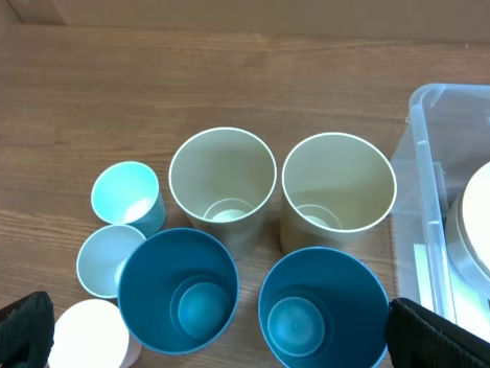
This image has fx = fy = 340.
Would the light-blue cup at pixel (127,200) be on the right or left hand side of a person looking over the camera's shoulder?

left

If someone looks at this photo as it is, which side, left or right, should they search for the container at pixel (475,123)?

right

